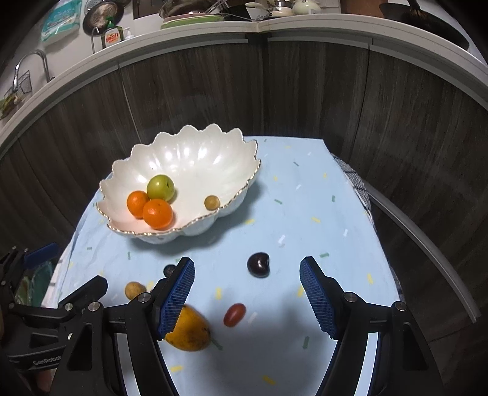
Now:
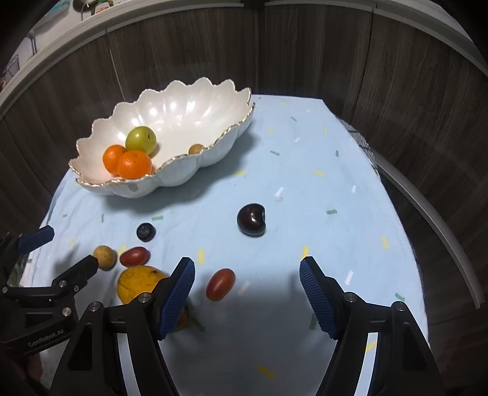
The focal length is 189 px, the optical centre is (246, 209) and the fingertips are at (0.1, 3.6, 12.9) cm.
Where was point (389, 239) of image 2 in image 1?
[374, 276]
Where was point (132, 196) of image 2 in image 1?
[158, 243]
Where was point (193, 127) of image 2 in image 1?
[205, 174]
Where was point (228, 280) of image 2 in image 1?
[240, 312]
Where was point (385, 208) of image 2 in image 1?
[373, 248]
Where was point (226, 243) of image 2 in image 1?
[238, 283]
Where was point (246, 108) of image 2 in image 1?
[253, 161]
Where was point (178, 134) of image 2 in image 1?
[192, 179]
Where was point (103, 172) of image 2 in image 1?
[127, 214]
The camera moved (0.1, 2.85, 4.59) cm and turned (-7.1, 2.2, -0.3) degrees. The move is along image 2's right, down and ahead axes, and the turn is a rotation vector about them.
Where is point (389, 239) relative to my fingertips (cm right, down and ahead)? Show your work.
Same point in image 1: (374, 276)
Lens distortion: noticeable, but triangulation still works here
Corrected for the turn = (374, 276) rotated by (7.1, -2.2, 0.3) degrees = (359, 250)
Disparity in x = 359 − 389 = -30 px
Pixels from centre = 359 − 246 = 113 px
Depth = (focal length × move right − pixels from centre × move ahead) ÷ disparity = (189 × 0.1 − 113 × 4.59) ÷ (-30) = (18.9 − 518.67) ÷ (-30) = -499.77 ÷ (-30) = 16.7 cm
Right of the camera ≈ 16.2 cm
Down from the camera ≈ 3.3 cm
From the fingertips = (right, down, depth) − fingertips = (16.2, 3.3, 16.7) − (0.1, 3.6, 12.9) = (16.1, -0.3, 3.8) cm
Between the fingers? no
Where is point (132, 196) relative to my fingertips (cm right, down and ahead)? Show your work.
Same point in image 1: (158, 243)
Lens distortion: too large to triangulate
Depth by eye ≈ 17.1 cm
Right of the camera ≈ -11.9 cm
Down from the camera ≈ -1.4 cm
From the fingertips = (right, down, depth) − fingertips = (-11.9, -1.4, 17.1) − (0.1, 3.6, 12.9) = (-12.0, -5.0, 4.2) cm
Between the fingers? no
